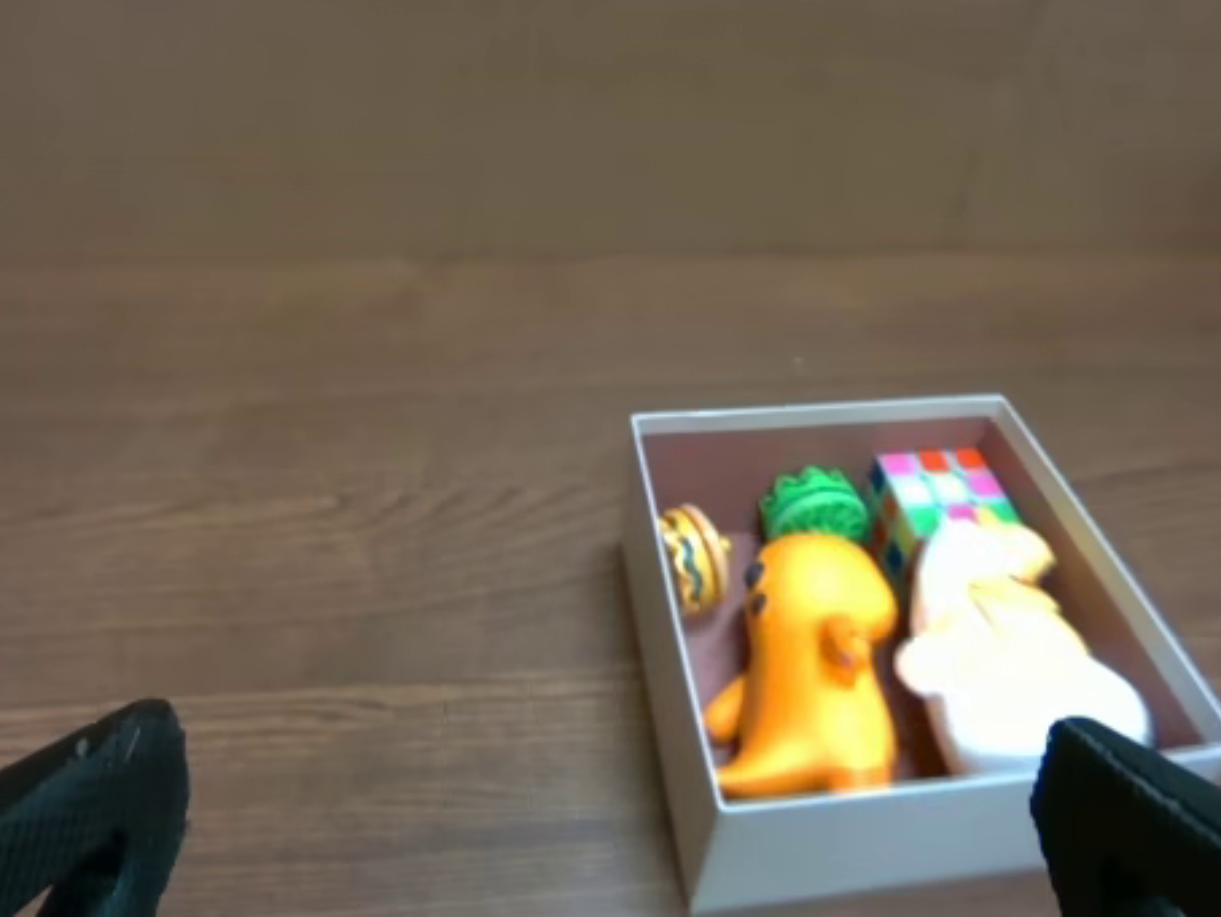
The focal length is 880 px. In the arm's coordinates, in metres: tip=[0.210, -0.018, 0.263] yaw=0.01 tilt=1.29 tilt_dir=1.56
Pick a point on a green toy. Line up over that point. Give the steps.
Green toy: pixel (813, 504)
Spot straight below the gripper: below the image
Gap right in the image ≈ 0.113 m
Gap up in the image ≈ 0.248 m
Image right, in the arm's axes = (cos(yaw), sin(yaw)) = (cos(0.01), sin(0.01)) = (1.000, 0.010)
Image up, in the arm's axes = (-sin(yaw), cos(yaw)) = (-0.010, 1.000)
Move = gap right × image right + gap up × image up = 0.113 × (1.000, 0.010) + 0.248 × (-0.010, 1.000) = (0.111, 0.249) m
Goal = tip + move = (0.210, -0.018) + (0.111, 0.249) = (0.321, 0.231) m
Length of the move = √(0.111² + 0.249²) = 0.273 m
Lined up before moving (within 0.02 m)? 0.273 ≥ 0.02, so no
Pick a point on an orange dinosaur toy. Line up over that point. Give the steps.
Orange dinosaur toy: pixel (802, 711)
Spot straight below the gripper: below the image
Gap right in the image ≈ 0.087 m
Gap up in the image ≈ 0.129 m
Image right, in the arm's axes = (cos(yaw), sin(yaw)) = (cos(0.01), sin(0.01)) = (1.000, 0.010)
Image up, in the arm's axes = (-sin(yaw), cos(yaw)) = (-0.010, 1.000)
Move = gap right × image right + gap up × image up = 0.087 × (1.000, 0.010) + 0.129 × (-0.010, 1.000) = (0.086, 0.130) m
Goal = tip + move = (0.210, -0.018) + (0.086, 0.130) = (0.296, 0.112) m
Length of the move = √(0.086² + 0.130²) = 0.156 m
Lined up before moving (within 0.02 m)? 0.156 ≥ 0.02, so no
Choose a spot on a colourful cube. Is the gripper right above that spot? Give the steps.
Colourful cube: pixel (931, 485)
Spot straight below the gripper: below the image
Gap right in the image ≈ 0.173 m
Gap up in the image ≈ 0.257 m
Image right, in the arm's axes = (cos(yaw), sin(yaw)) = (cos(0.01), sin(0.01)) = (1.000, 0.010)
Image up, in the arm's axes = (-sin(yaw), cos(yaw)) = (-0.010, 1.000)
Move = gap right × image right + gap up × image up = 0.173 × (1.000, 0.010) + 0.257 × (-0.010, 1.000) = (0.170, 0.259) m
Goal = tip + move = (0.210, -0.018) + (0.170, 0.259) = (0.380, 0.241) m
Length of the move = √(0.170² + 0.259²) = 0.310 m
Lined up (within 0.02 m)? 0.310 ≥ 0.02, so no
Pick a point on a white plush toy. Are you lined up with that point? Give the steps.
White plush toy: pixel (999, 665)
Spot straight below the gripper: below the image
Gap right in the image ≈ 0.164 m
Gap up in the image ≈ 0.142 m
Image right, in the arm's axes = (cos(yaw), sin(yaw)) = (cos(0.01), sin(0.01)) = (1.000, 0.010)
Image up, in the arm's axes = (-sin(yaw), cos(yaw)) = (-0.010, 1.000)
Move = gap right × image right + gap up × image up = 0.164 × (1.000, 0.010) + 0.142 × (-0.010, 1.000) = (0.163, 0.144) m
Goal = tip + move = (0.210, -0.018) + (0.163, 0.144) = (0.373, 0.126) m
Length of the move = √(0.163² + 0.144²) = 0.217 m
Lined up (within 0.02 m)? 0.217 ≥ 0.02, so no
